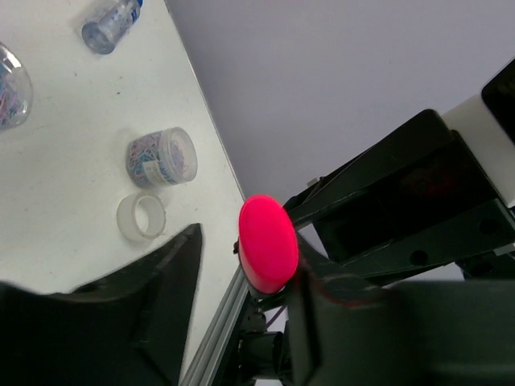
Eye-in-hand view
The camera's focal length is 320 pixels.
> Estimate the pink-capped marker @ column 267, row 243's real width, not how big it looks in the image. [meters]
0.017 m or so.
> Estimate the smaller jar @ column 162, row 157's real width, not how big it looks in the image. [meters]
0.073 m or so.
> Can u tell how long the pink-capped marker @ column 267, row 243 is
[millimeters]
Best guess, 31 mm.
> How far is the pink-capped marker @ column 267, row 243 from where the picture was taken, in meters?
0.091 m or so.
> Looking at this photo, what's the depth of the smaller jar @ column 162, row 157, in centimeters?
Roughly 32.0 cm from the viewpoint.
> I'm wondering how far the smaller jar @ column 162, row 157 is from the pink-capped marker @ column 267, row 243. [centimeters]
Around 25.3 cm.
